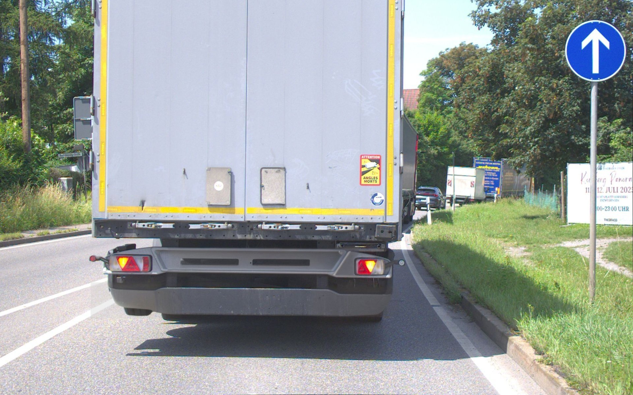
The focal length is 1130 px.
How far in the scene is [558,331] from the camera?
9.24 meters

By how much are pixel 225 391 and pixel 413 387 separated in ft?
4.61

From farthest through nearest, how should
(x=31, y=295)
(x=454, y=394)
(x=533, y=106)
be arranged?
(x=533, y=106) > (x=31, y=295) > (x=454, y=394)

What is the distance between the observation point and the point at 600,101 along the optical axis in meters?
36.0

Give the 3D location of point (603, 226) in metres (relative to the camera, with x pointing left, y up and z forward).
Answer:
(-8.26, -0.93, 32.27)

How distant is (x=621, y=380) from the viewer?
728 cm

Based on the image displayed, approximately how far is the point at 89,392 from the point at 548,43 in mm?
30543

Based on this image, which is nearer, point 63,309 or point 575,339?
point 575,339

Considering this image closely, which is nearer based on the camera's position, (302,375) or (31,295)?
(302,375)

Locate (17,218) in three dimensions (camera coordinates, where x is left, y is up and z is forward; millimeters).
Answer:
(7307, -602, 27827)

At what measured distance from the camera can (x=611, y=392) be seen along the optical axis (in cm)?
683

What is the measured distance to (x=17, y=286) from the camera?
15.4m

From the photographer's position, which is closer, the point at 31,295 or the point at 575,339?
the point at 575,339

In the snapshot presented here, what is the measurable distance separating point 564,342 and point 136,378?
11.0 ft

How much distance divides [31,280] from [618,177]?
67.0 feet

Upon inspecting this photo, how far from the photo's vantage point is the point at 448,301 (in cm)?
1443

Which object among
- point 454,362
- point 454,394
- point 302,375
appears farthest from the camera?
point 454,362

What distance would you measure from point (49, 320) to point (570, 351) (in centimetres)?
572

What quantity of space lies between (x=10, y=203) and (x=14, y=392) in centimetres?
2041

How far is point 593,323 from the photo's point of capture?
961 centimetres

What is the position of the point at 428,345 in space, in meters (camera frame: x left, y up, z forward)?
(-1.05, -1.40, 10.45)

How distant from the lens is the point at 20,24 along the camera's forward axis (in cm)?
4021

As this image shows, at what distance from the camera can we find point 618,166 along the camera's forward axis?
106 ft
